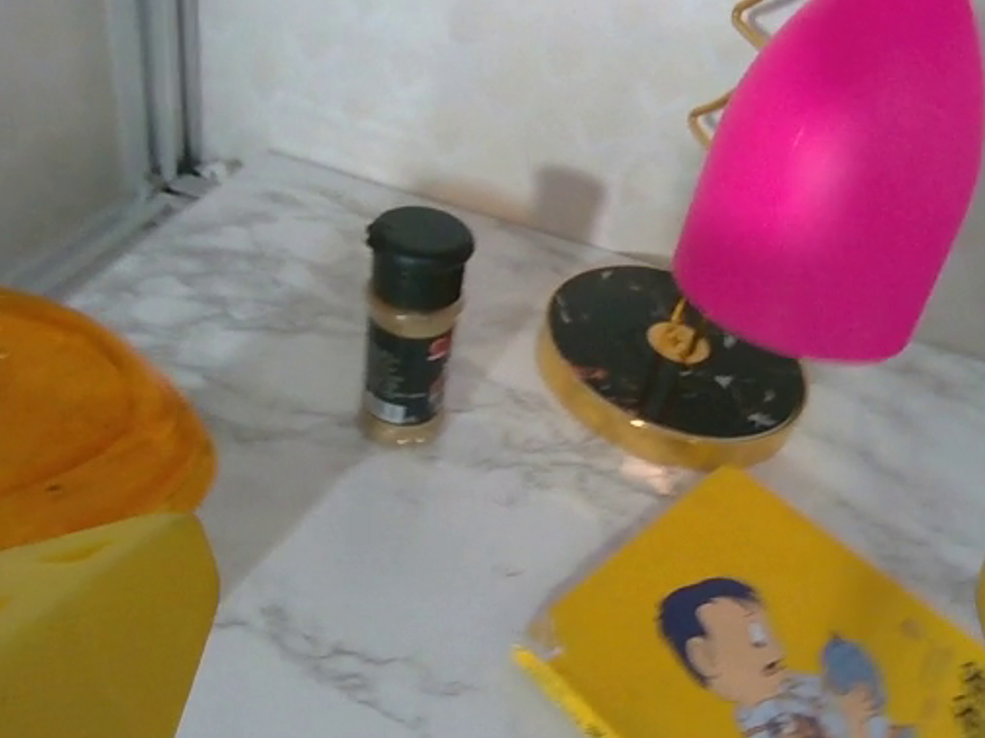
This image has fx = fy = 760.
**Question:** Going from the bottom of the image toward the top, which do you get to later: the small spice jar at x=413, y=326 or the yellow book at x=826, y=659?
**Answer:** The small spice jar.

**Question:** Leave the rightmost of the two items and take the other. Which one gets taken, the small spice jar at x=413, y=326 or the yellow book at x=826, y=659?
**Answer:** The small spice jar.

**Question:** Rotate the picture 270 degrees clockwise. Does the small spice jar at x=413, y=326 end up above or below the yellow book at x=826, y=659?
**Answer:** Below.

